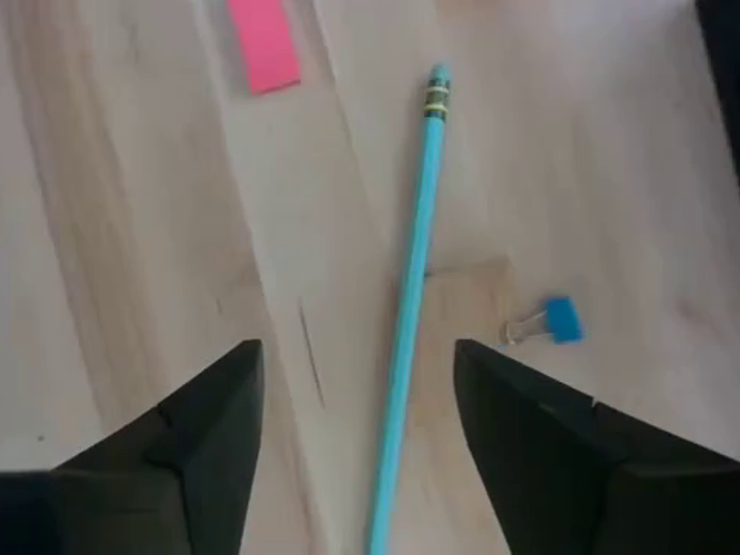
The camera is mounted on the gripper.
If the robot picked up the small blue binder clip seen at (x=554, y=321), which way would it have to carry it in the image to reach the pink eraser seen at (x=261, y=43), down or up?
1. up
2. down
1.
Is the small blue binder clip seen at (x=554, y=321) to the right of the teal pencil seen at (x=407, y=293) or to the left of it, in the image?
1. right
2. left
1.
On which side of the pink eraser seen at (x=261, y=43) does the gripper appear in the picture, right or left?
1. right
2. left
1.
